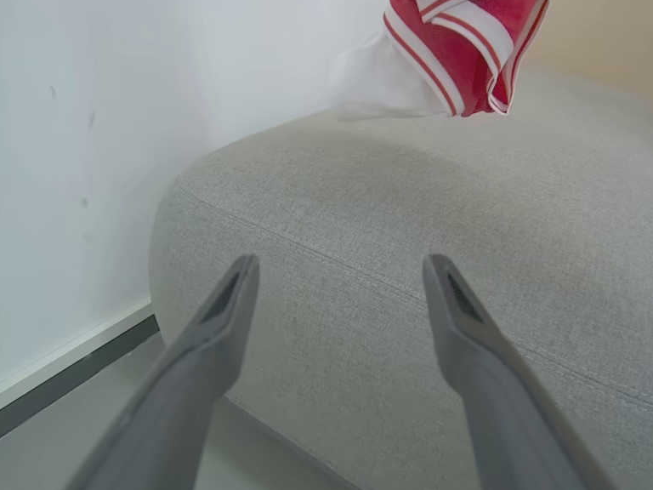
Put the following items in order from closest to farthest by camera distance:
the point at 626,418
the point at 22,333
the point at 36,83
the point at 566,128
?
1. the point at 626,418
2. the point at 36,83
3. the point at 22,333
4. the point at 566,128

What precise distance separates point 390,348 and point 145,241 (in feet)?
1.37

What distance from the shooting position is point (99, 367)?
0.58 m

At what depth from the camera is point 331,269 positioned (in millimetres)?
334

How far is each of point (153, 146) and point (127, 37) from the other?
5.17 inches

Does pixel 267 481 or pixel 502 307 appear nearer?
pixel 502 307

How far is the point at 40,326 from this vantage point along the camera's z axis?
49.7cm

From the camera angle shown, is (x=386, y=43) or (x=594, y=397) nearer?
(x=594, y=397)

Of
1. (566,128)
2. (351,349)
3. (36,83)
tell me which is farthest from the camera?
(566,128)

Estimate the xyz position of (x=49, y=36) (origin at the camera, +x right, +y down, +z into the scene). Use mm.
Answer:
(-272, -206, 404)

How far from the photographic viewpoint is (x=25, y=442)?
0.48 meters

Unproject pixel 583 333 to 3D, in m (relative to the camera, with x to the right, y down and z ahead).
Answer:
(0.178, 0.061, 0.273)

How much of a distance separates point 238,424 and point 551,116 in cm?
63.4

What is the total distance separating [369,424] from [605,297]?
0.21 m

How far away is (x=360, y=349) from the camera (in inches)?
12.64

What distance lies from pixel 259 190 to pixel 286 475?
347mm

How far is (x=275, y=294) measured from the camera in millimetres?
353

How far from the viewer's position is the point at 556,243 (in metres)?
0.33

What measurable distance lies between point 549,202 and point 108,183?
19.57 inches

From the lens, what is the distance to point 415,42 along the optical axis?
0.31m

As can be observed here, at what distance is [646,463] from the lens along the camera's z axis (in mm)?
242

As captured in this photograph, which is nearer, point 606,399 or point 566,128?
point 606,399

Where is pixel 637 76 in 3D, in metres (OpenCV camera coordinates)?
(0.973, -0.527, 1.230)
